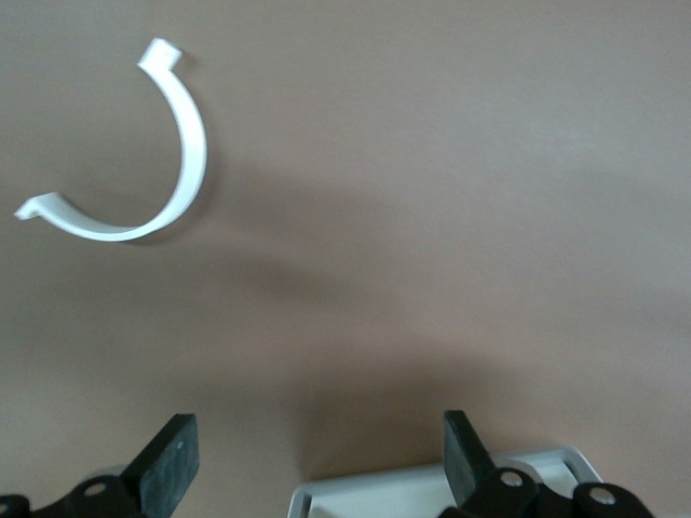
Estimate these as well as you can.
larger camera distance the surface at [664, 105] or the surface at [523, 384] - the surface at [523, 384]
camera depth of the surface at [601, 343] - 37.1 centimeters
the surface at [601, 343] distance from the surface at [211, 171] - 37.3 centimeters
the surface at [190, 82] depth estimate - 33.2 centimeters
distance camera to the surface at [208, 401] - 40.8 centimeters
